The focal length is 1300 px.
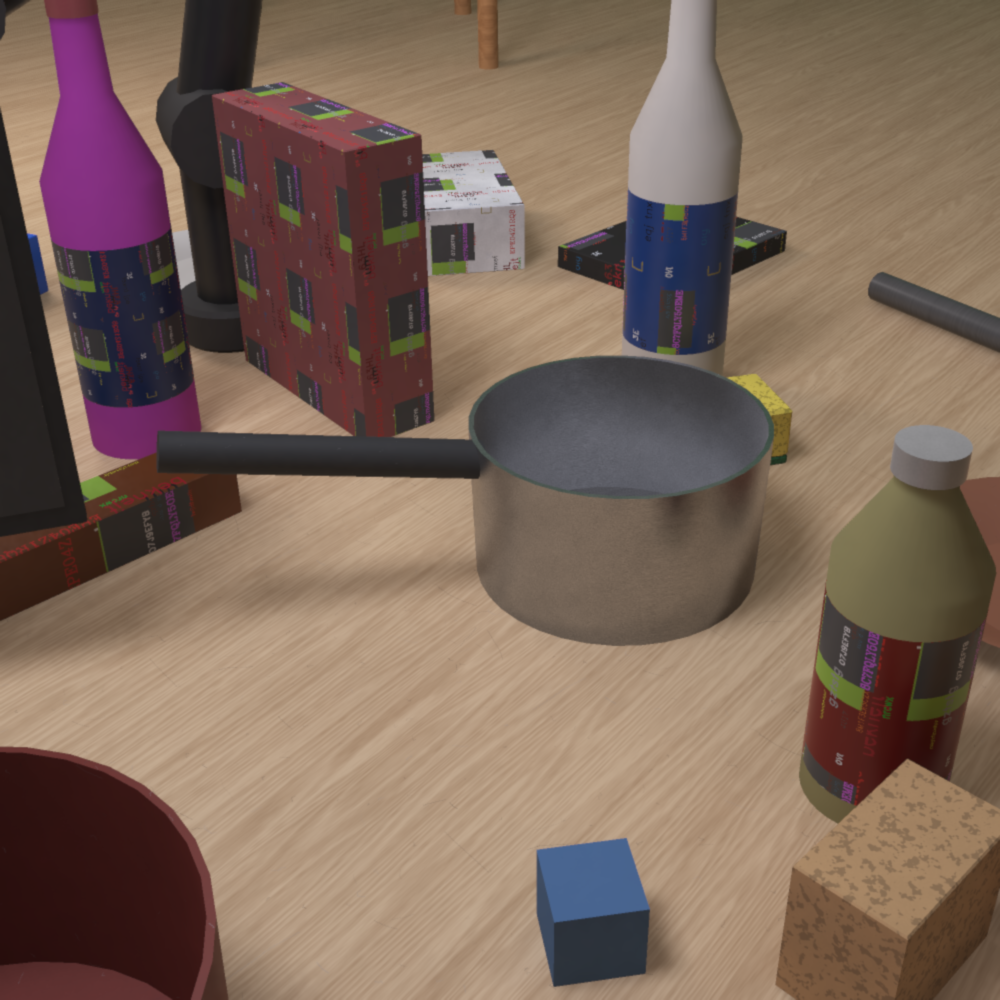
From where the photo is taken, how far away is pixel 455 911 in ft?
1.815

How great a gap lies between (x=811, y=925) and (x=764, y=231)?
2.708ft

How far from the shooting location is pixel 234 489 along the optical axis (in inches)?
32.23

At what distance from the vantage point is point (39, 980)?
20.53 inches

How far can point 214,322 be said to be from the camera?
1018 mm

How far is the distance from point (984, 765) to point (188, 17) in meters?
0.726

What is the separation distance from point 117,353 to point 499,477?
309 mm

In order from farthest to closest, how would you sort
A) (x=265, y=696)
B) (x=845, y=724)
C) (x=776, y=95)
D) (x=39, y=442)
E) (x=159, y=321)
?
(x=776, y=95), (x=159, y=321), (x=265, y=696), (x=39, y=442), (x=845, y=724)

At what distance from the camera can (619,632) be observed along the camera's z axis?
2.304 feet

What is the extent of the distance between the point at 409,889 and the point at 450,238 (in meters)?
0.712

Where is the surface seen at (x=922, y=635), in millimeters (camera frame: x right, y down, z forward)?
(171, 55, 528)

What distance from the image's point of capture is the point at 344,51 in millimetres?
1935

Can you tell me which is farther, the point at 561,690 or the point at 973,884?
the point at 561,690

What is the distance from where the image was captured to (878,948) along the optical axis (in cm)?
46.7

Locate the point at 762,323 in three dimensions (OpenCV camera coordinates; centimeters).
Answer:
(21.6, -14.5, 107.0)

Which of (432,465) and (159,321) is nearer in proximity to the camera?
(432,465)

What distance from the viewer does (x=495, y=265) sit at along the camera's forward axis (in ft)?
3.848
